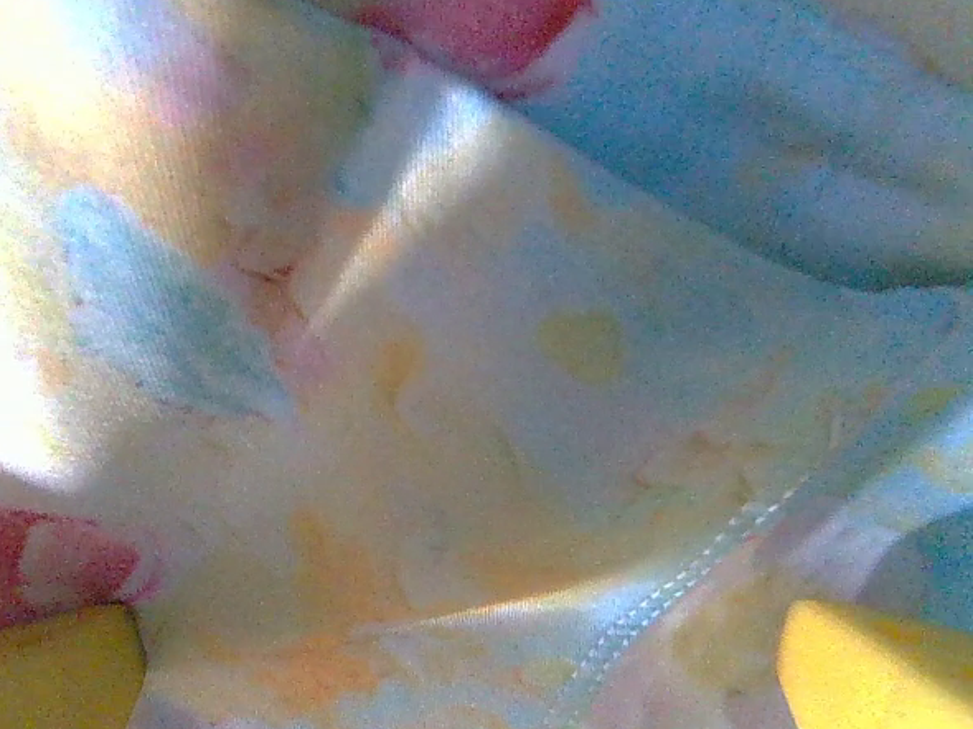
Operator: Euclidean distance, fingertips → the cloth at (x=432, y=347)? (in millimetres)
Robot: 42 millimetres.
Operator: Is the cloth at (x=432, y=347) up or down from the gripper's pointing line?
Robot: Up.
